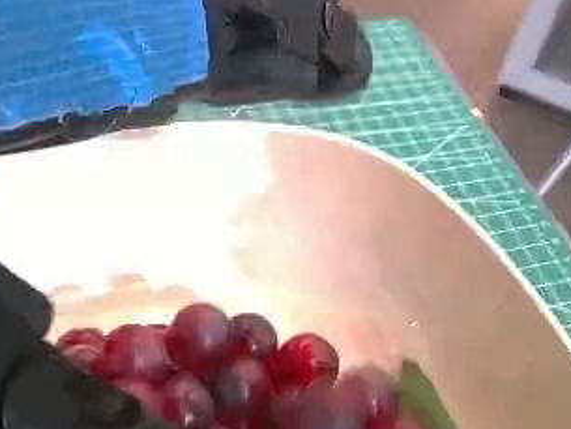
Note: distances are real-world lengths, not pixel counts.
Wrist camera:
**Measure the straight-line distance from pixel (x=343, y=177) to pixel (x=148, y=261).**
Approx. 8.0 cm.

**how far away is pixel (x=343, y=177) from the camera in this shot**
Approx. 27.7 cm.

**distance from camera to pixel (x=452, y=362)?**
Approx. 25.1 cm.

